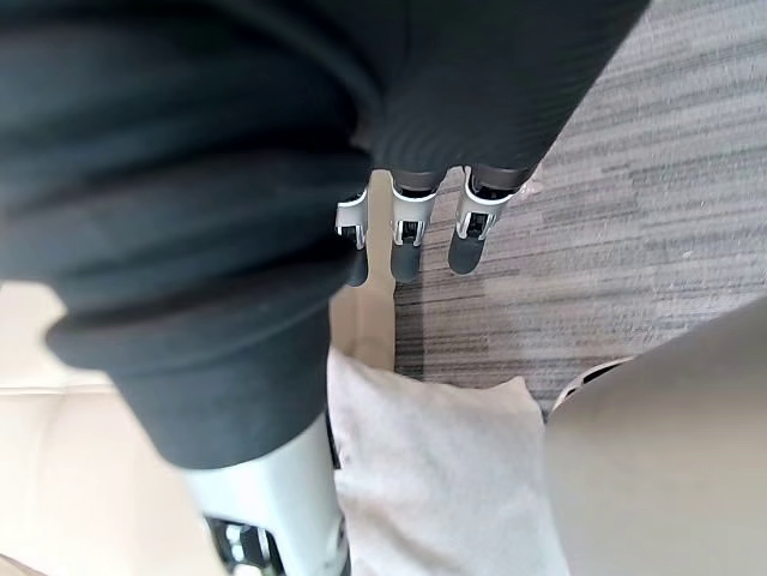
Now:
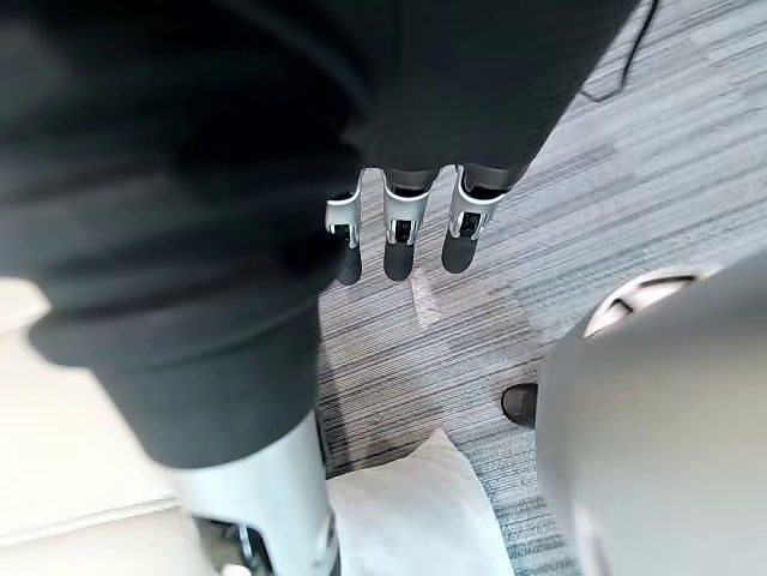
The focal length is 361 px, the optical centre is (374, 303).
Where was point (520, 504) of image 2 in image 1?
[570, 356]
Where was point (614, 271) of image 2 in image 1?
[750, 165]
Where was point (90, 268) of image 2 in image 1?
on the gripper
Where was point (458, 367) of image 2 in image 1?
[547, 234]
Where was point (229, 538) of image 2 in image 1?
on the gripper
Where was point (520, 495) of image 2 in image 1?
[573, 349]
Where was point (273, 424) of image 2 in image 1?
on the gripper
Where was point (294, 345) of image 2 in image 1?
on the gripper
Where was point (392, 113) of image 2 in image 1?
on the gripper
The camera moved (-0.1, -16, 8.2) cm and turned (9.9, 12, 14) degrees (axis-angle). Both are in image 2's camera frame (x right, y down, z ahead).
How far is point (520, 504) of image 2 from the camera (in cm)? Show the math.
Match in image 1: (570, 356)
Lens distortion: small
With the camera's turn undone = (570, 356) rotated by (-9.9, -12, -14) degrees = (499, 376)
Shift in y = 376 - 504 = -128 px
Pixels from centre = 376 - 303 = 73 px
Depth = (focal length · move down - pixels from centre · move ahead) / shift = (361 · (-16) - 73 · 8.2) / (-128) = (-5776 - 598.6) / (-128) = -6374.6 / (-128) = 49.8 cm
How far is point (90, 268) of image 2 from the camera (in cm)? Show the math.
Match in image 1: it moves with the camera, so can't triangulate
Depth by eye ≈ 4.5 cm
